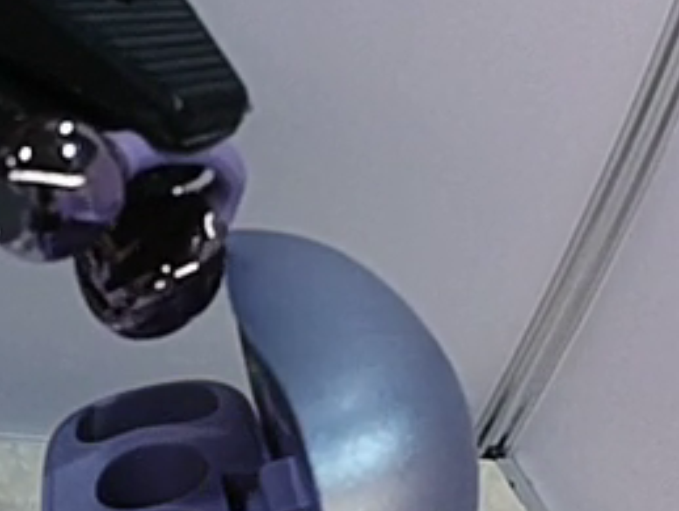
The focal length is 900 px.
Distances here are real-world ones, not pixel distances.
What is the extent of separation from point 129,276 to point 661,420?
69.4 centimetres

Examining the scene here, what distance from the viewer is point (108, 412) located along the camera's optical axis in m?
0.11

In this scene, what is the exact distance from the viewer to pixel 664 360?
71.1 cm

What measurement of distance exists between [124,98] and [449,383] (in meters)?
0.04

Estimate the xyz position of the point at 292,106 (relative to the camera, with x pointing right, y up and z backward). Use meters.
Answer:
(-0.033, 0.106, -0.629)

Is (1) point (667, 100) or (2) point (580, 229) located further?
(2) point (580, 229)

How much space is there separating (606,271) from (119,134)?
755 mm

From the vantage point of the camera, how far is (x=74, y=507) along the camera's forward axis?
0.09 meters

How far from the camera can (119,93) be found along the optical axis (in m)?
0.08

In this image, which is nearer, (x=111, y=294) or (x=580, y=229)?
(x=111, y=294)

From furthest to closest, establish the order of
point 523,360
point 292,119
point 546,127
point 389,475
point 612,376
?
point 523,360, point 612,376, point 546,127, point 292,119, point 389,475

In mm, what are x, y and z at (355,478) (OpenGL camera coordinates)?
(2, -18, -72)

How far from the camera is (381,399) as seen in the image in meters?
0.08

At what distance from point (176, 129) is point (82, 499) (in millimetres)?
42

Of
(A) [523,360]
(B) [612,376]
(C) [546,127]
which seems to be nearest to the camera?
(C) [546,127]

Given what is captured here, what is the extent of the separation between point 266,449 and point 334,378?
0.03 m

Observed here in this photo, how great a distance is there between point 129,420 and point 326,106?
546 millimetres

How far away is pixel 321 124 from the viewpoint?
0.65 meters

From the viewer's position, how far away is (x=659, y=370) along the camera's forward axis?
28.18 inches

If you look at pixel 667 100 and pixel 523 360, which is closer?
pixel 667 100

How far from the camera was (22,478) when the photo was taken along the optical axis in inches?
23.72

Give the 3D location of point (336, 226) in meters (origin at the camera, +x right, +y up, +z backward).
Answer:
(-0.002, 0.022, -0.696)

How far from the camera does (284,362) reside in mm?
77
